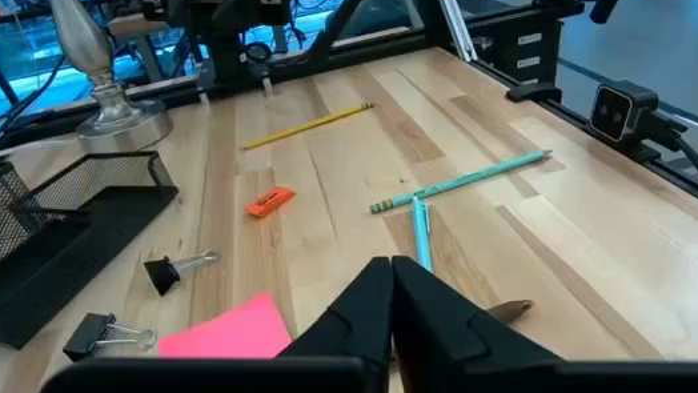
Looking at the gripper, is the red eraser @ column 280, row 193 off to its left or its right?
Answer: Left.
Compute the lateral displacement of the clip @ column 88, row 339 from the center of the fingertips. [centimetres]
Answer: Left 19.5 centimetres.
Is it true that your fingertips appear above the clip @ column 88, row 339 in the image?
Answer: Yes.
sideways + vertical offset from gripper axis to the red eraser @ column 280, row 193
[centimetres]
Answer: Left 8.4 centimetres, down 8.3 centimetres.
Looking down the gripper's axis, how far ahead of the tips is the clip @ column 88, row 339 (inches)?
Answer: Roughly 5.9 inches.
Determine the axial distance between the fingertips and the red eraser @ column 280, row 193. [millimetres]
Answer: Roughly 311 millimetres.
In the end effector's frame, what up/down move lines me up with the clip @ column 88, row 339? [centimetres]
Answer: Down 13.5 centimetres.
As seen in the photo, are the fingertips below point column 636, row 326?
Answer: No.
